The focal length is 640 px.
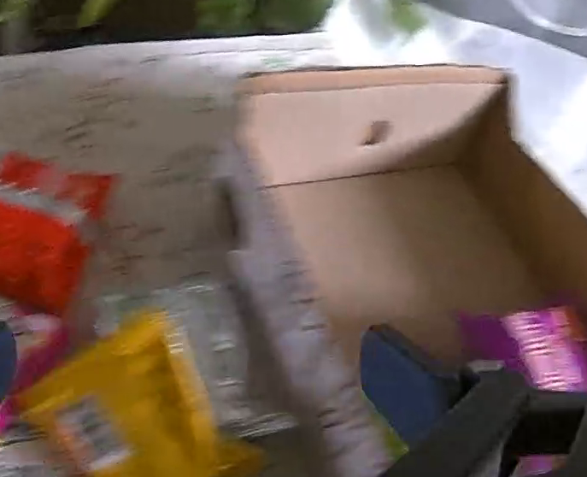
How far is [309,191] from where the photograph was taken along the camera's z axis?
37.3 centimetres

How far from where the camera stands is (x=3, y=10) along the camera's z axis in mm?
348

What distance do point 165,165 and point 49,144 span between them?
0.235ft

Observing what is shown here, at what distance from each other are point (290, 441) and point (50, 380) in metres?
0.113

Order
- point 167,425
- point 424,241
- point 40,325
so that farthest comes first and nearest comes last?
point 424,241 > point 40,325 > point 167,425

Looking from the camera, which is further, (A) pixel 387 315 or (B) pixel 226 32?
(B) pixel 226 32

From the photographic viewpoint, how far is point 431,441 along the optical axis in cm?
7.8

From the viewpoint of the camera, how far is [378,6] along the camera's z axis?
0.517m

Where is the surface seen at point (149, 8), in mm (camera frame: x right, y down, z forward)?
(-164, -268, 694)

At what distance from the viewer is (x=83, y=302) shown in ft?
0.983

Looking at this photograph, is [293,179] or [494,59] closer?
[293,179]

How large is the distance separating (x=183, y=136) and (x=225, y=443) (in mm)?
220

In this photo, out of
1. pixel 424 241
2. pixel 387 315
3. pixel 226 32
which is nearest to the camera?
pixel 387 315

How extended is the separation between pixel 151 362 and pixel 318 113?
164 mm

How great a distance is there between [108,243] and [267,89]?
0.117 metres

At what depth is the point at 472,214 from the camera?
15.90 inches

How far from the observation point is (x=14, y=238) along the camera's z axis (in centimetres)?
28.2

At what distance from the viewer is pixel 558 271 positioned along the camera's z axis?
36.8 centimetres

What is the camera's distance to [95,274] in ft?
1.026

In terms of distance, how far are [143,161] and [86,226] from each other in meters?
0.080

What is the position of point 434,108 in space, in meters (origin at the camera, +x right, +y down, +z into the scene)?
(0.087, -0.077, 0.376)

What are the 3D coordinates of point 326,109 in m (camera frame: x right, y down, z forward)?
(0.018, -0.068, 0.334)

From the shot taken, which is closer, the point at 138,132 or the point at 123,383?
the point at 123,383
